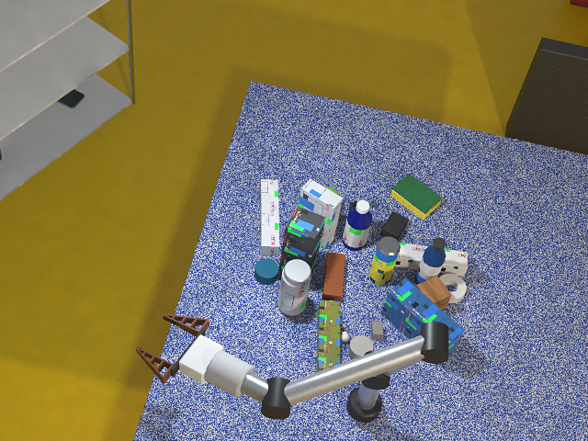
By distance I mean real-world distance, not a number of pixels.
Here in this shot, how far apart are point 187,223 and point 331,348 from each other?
44.69 inches

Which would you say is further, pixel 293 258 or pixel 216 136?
pixel 216 136

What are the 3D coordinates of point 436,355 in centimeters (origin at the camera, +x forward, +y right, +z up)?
(188.8, 27.1, -25.5)

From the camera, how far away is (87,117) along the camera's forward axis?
342.5 cm

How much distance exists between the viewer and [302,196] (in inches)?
90.88

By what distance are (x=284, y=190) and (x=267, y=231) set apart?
17.1 cm

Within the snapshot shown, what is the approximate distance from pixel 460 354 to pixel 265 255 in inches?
20.05

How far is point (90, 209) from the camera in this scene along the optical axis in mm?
3209

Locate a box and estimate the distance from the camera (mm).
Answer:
(328, 334), 2218 mm

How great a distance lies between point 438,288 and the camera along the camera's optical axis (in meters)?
2.295

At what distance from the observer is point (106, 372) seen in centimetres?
287.7

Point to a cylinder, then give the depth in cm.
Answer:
[359,346], 221.3 cm

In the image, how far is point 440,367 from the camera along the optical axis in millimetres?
2242

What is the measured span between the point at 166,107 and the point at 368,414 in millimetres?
1716

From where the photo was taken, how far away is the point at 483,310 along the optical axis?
7.685ft

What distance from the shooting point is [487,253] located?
2443mm

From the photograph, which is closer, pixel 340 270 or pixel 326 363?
pixel 326 363

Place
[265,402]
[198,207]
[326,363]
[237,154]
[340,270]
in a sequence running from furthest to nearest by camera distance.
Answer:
[198,207]
[237,154]
[340,270]
[326,363]
[265,402]

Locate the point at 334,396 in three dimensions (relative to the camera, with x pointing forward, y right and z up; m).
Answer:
(2.173, 0.089, -0.384)
